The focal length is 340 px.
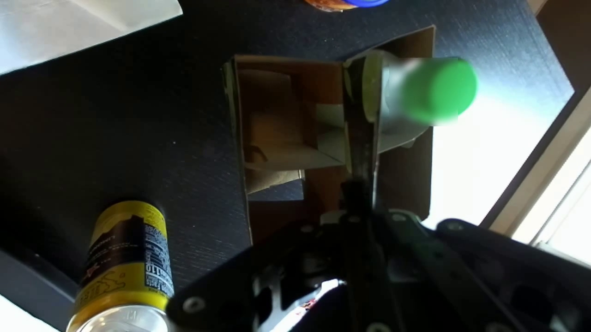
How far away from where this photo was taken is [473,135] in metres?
0.463

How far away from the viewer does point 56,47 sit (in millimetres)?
245

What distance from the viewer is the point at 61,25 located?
242mm

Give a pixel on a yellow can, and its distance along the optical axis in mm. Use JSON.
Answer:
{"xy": [124, 258], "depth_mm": 215}

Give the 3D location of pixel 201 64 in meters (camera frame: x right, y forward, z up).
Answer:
(-0.083, 0.293, 0.090)

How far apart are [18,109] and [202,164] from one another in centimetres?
14.2

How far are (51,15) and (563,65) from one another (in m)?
1.438

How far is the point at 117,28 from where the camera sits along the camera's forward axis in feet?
0.832

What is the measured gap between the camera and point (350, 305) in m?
0.077

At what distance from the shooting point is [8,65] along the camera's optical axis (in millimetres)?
232

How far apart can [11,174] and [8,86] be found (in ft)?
0.223

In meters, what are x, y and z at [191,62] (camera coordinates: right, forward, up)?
(-0.091, 0.290, 0.090)

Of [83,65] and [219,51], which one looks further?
[219,51]

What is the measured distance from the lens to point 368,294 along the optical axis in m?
0.081

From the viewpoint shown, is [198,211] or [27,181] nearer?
[27,181]

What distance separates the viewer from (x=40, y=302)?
0.269 m

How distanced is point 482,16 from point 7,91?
475 mm

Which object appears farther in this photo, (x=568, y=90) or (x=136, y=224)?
(x=568, y=90)

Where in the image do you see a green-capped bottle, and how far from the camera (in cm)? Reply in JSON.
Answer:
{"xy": [440, 89], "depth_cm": 11.5}
